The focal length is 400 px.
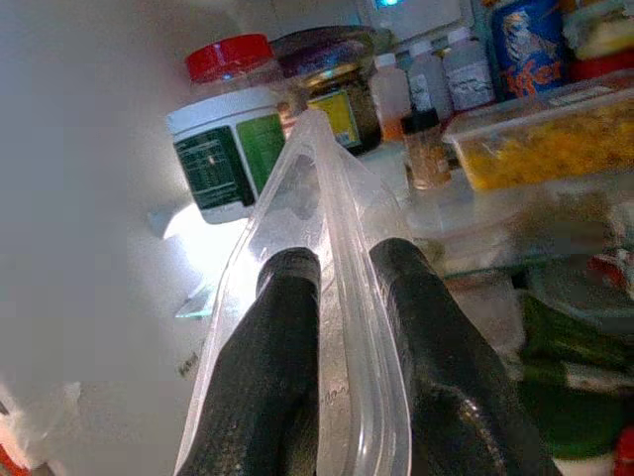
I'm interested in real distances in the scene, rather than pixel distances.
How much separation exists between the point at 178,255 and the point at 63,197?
10.6cm

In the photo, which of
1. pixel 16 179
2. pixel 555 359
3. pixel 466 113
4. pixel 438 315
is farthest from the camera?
pixel 466 113

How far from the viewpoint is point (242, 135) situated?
0.291m

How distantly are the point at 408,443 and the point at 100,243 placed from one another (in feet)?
0.964

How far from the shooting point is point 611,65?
15.02 inches

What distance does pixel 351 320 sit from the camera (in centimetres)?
7.9

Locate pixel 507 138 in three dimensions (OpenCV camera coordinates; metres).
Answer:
(0.166, -0.081, 0.342)

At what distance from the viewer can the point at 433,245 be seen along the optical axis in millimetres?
420

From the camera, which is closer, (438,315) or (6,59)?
(438,315)

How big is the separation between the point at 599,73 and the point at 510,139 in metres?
0.142

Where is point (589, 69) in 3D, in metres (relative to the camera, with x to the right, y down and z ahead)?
(0.273, -0.162, 0.393)

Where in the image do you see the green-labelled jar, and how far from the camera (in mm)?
(225, 149), 291 mm

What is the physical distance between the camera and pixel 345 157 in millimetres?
144

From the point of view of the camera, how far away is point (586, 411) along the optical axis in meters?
0.329

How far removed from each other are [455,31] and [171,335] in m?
0.426

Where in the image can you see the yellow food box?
(539,138)

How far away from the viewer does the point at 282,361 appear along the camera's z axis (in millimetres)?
60

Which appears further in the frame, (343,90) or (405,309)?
(343,90)

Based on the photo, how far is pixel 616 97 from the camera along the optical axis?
0.991 ft
